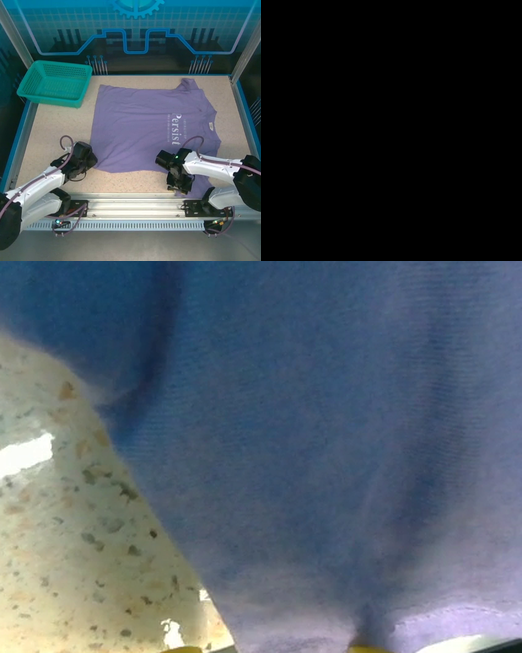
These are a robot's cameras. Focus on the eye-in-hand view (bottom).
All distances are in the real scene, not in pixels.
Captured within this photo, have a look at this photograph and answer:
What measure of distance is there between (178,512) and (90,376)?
0.075 feet

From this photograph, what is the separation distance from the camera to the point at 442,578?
8.7 centimetres

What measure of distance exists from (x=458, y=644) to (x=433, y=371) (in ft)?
0.241

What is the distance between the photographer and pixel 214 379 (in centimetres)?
6.3

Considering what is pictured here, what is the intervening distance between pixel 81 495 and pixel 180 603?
1.15 inches

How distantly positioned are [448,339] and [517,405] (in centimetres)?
1.6

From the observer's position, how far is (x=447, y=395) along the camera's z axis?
69 millimetres

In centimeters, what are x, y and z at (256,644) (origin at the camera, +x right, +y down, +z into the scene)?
(-0.1, 3.6, 8.9)

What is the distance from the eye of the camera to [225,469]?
0.227ft

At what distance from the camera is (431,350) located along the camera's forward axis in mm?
66

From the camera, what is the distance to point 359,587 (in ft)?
0.277

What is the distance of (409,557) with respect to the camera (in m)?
0.084

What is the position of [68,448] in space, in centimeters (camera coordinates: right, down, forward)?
(-2.8, -0.1, 7.0)

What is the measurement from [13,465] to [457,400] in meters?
0.065

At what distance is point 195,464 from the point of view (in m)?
0.068

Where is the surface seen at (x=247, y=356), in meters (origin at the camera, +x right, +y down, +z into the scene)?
(-0.002, -0.013, 0.062)

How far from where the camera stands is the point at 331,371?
6.6 centimetres
